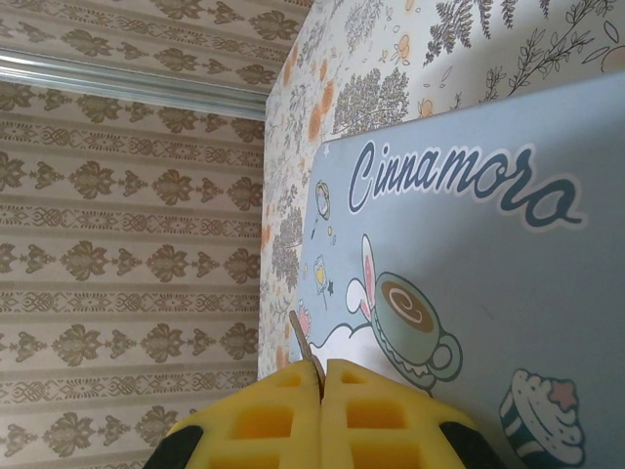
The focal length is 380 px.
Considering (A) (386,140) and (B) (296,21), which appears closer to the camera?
(A) (386,140)

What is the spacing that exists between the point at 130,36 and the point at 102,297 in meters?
0.43

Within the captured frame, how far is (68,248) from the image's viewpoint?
648mm

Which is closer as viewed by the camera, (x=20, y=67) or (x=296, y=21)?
(x=296, y=21)

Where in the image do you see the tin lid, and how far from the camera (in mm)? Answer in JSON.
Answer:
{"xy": [469, 244], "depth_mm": 80}

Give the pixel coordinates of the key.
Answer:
(302, 342)

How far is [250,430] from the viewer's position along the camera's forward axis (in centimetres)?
7.2

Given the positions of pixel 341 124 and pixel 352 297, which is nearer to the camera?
pixel 352 297

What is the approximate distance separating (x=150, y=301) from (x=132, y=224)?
0.14 m

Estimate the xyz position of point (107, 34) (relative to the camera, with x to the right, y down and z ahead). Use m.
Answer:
(-0.320, -0.308, 0.582)

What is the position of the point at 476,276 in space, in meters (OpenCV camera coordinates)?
(0.033, 0.009, 0.077)

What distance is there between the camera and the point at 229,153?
2.478 ft

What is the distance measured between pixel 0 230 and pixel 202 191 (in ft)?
1.08

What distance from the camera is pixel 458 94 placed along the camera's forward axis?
0.641 feet

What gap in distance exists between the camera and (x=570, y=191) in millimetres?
61

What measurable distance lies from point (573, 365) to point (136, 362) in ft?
2.38

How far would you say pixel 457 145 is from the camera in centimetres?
8.5

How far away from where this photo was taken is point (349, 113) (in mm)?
330

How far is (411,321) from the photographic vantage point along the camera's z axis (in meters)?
0.10
